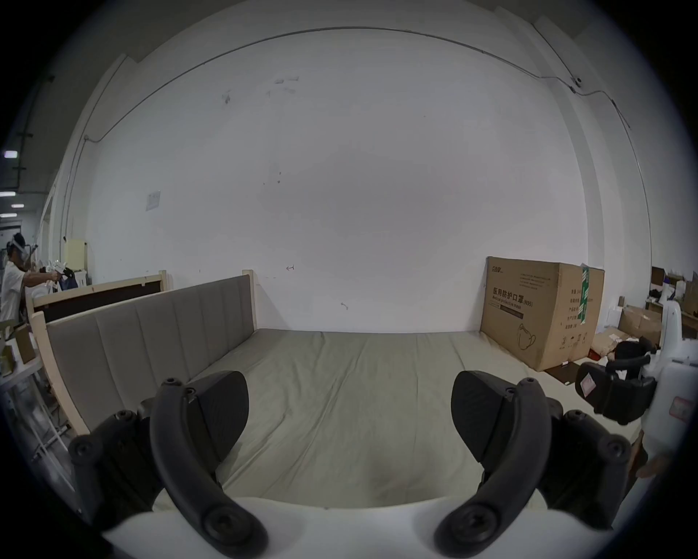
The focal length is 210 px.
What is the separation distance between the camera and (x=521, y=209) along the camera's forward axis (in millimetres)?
1079

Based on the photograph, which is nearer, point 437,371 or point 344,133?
point 437,371

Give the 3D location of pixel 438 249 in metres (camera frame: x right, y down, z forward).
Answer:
(0.537, -0.186, 1.159)

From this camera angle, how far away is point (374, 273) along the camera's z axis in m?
1.191

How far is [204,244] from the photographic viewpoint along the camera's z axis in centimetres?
121.2

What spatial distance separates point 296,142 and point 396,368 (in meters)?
1.397

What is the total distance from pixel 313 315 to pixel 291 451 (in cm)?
88.0

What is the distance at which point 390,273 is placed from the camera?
1188 mm

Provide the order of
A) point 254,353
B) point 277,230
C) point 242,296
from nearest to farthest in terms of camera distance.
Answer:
1. point 254,353
2. point 242,296
3. point 277,230

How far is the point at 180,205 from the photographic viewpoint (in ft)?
3.892

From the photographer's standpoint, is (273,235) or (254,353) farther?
(273,235)

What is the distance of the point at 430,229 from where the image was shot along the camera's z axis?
1.147 m

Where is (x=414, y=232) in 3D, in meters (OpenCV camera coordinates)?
(0.380, -0.282, 1.154)

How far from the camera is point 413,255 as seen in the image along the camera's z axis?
46.07 inches

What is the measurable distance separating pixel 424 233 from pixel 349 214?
0.452 meters

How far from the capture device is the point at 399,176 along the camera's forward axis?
1.116 metres

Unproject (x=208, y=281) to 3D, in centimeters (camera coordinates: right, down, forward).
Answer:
(-99.5, 0.7, 124.2)

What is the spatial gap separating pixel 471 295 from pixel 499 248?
37.5 centimetres

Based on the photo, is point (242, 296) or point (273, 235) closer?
point (242, 296)

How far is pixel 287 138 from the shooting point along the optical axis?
3.643 feet

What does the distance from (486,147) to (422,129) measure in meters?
0.480

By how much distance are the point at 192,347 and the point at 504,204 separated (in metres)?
1.903

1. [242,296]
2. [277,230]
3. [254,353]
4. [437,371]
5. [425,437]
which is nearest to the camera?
[425,437]
